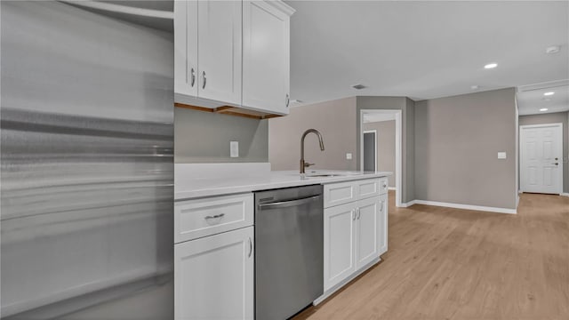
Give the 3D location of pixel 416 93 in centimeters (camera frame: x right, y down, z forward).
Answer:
(265, -133, 527)

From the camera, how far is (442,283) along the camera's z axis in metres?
2.13

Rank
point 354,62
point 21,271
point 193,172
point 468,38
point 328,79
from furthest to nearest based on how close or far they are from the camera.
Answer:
point 328,79 > point 354,62 > point 468,38 > point 193,172 > point 21,271

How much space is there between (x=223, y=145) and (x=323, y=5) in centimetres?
149

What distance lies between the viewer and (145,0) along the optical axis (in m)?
0.56

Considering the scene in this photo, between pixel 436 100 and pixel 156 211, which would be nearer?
pixel 156 211

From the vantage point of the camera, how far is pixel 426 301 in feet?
6.08

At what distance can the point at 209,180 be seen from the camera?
1646 millimetres

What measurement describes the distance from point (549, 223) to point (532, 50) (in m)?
2.73

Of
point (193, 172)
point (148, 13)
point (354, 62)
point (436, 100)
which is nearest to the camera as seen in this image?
point (148, 13)

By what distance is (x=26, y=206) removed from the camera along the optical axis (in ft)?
1.40

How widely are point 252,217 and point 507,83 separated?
5.34 metres

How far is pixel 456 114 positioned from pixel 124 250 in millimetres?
6274

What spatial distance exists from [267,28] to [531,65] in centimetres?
401

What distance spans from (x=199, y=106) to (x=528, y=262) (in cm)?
333

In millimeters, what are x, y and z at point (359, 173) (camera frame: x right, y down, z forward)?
(680, 125, 2381)

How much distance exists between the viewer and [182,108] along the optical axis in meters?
1.76

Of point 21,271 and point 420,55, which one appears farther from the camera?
point 420,55

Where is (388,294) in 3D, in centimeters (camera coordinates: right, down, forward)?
(77, 100, 194)

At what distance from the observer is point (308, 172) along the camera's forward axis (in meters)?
2.68

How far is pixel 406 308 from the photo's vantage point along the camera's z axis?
1775 millimetres

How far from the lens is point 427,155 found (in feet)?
18.8

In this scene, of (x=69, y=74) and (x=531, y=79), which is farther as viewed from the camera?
(x=531, y=79)
